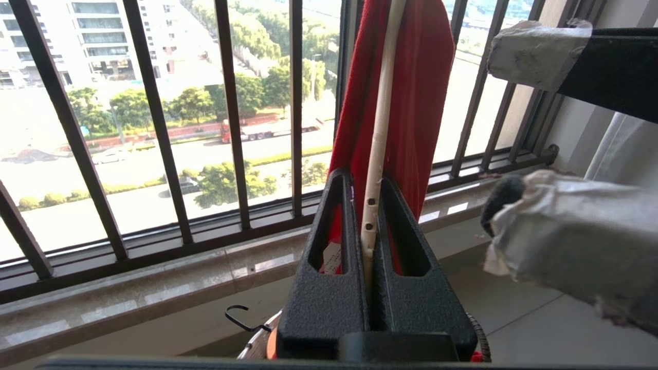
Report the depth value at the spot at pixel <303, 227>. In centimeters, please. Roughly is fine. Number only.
92
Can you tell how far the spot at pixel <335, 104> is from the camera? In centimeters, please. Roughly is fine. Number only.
83
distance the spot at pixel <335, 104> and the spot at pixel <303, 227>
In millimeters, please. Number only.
342
